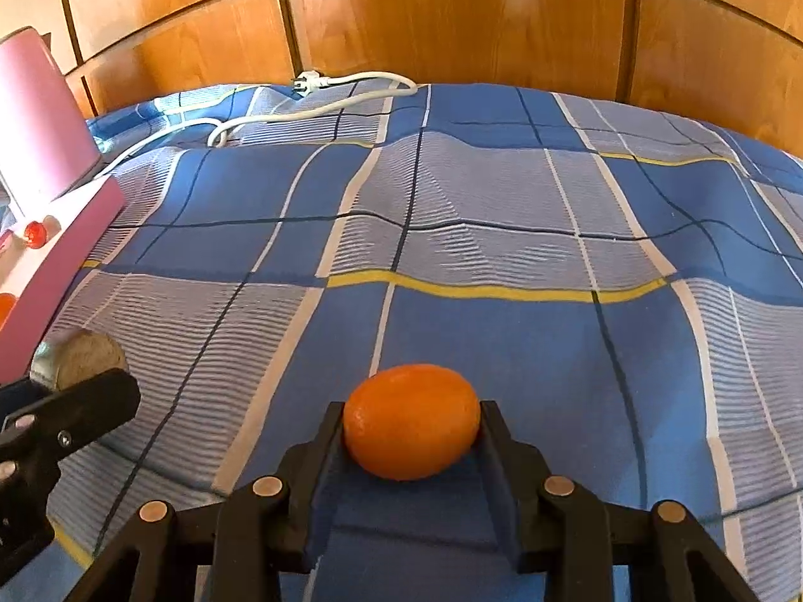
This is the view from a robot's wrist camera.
Is the orange located at (412, 420) too wide to fit between gripper fingers opened all the way to 2 in?
A) No
B) Yes
A)
If a person carried the orange located at (412, 420) to the cloth located at (610, 259), would they be moving it farther from the camera or closer to the camera?
A) farther
B) closer
A)
In the frame, is the orange located at (412, 420) to the right or to the left of the cloth located at (610, 259)?
A) right
B) left
B)
Which way in the image, up or down, should the robot move the cloth located at (610, 259) to put it at the orange located at (412, 420)?
A) down
B) up
A)
